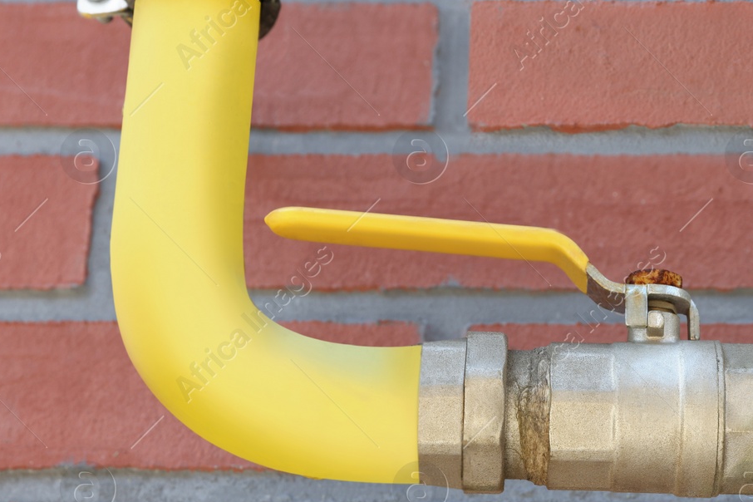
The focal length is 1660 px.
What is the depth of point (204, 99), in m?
0.442
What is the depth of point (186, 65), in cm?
44.3
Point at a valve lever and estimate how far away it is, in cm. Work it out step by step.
Pixel: (491, 247)
Opposite edges: (272, 211), (691, 298)
Size in the image = √((691 − 272)² + (298 − 211)²) = 428 px
Physical size ≈ 11.1 cm
Depth = focal length × physical size ÷ size in the image = 1660 × 11.1 ÷ 428 = 43.1 cm
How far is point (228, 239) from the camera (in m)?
0.436
